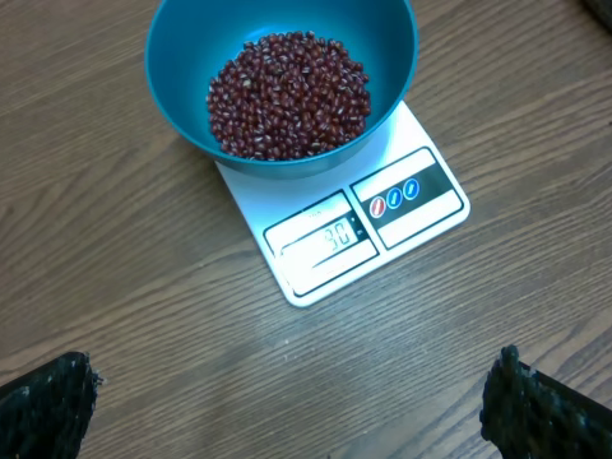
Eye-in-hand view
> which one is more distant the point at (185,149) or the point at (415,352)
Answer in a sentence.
The farther one is the point at (185,149).
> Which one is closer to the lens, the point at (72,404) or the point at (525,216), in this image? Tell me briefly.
The point at (72,404), it seems.
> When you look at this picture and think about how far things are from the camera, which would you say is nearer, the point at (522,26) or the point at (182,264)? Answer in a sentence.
The closer one is the point at (182,264).
